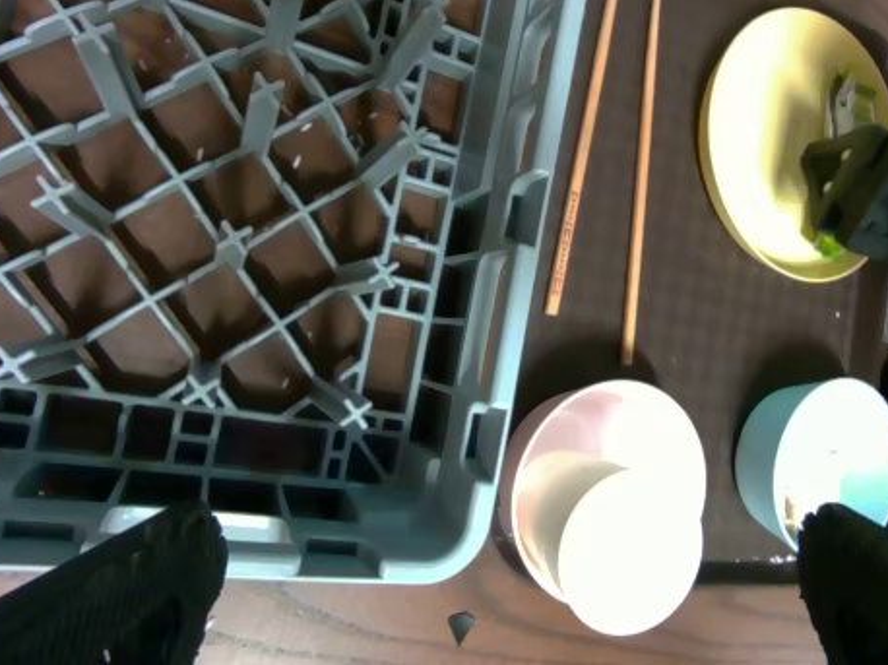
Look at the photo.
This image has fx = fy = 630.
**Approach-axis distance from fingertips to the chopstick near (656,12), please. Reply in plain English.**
Projected onto the approach axis, the distance from the fingertips to the chopstick near (656,12) comes to 36.3cm.

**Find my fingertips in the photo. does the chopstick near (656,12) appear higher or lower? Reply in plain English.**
In the photo, the chopstick near (656,12) appears higher than the fingertips.

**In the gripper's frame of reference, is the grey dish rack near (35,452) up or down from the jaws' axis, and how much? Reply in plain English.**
For the arm to point straight at the grey dish rack near (35,452), its up/down shift in gripper coordinates is 8.9cm down.

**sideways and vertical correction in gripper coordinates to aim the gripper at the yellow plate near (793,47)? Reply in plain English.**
Aligning the claw with the yellow plate near (793,47) in gripper coordinates takes 19.8cm to the right and 5.0cm up.

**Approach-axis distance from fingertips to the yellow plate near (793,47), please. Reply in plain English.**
Projected onto the approach axis, the distance from the fingertips to the yellow plate comes to 39.4cm.

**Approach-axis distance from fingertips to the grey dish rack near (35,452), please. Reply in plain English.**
Projected onto the approach axis, the distance from the fingertips to the grey dish rack comes to 13.2cm.

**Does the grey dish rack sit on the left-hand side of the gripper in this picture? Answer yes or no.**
Yes

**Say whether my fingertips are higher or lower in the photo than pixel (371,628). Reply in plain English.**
The fingertips are higher in the photo.

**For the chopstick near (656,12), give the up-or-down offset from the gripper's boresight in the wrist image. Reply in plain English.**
In the gripper frame, the chopstick near (656,12)'s up/down displacement from the approach line is 7.1cm up.

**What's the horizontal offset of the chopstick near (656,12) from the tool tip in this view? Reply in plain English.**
Centering the tool tip on the chopstick near (656,12) calls for a sideways translation of 9.5cm to the right.

